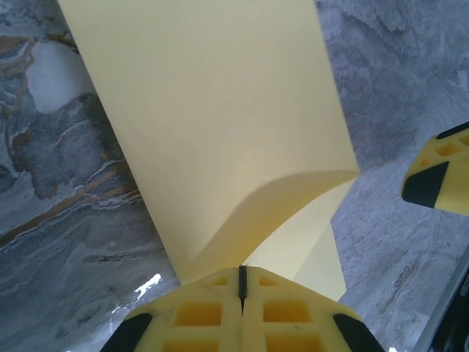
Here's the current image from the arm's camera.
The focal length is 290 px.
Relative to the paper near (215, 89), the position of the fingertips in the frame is lower.
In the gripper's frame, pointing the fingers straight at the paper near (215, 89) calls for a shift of 0.4 inches left and 2.1 inches up.
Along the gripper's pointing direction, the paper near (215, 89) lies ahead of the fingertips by 1.7 inches.
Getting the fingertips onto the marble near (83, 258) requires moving 1.9 inches left, 0.4 inches up and 0.1 inches back.
